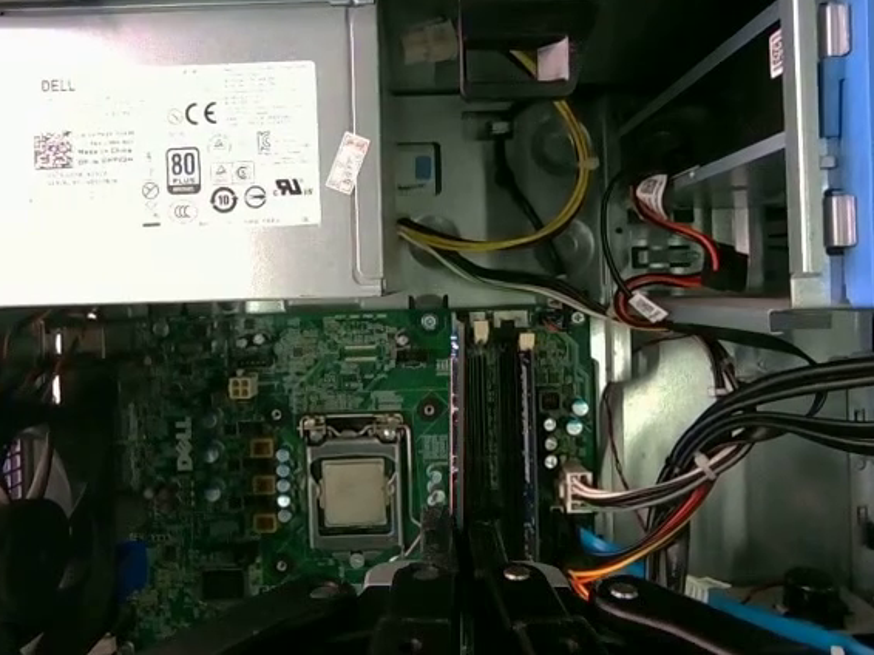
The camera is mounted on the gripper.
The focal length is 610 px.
How broad is the CPU socket at (352, 458), in meters? Digits only.
Answer: 0.045
Quick question, how long is the CPU socket at (352, 458), in meters? Digits only.
Answer: 0.066
distance camera the CPU socket at (352, 458)
(Unit: meters) Digits only.
Answer: 0.296
